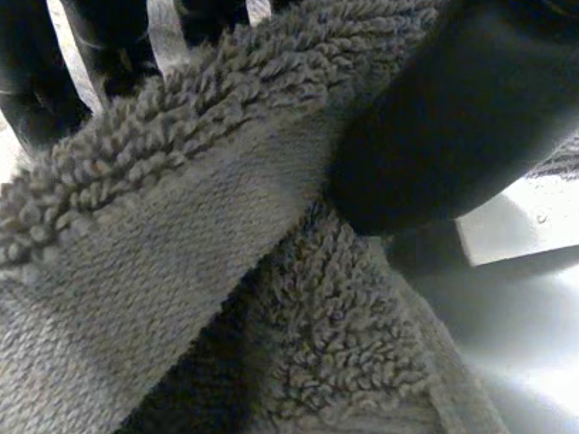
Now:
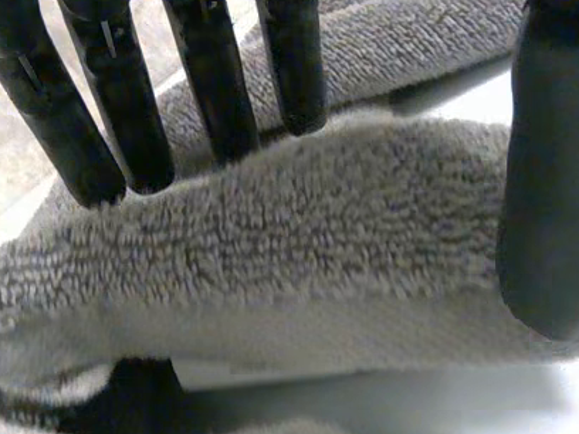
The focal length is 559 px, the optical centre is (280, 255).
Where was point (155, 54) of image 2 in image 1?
hidden
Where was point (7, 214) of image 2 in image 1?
out of view
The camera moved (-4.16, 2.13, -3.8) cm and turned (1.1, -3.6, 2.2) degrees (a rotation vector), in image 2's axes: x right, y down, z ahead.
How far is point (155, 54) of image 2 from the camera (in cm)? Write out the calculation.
In image 1: hidden, so can't triangulate
Estimated depth ≈ 68.7 cm
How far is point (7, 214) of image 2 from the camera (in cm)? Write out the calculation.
In image 1: out of view, so can't triangulate
Estimated depth ≈ 60.9 cm
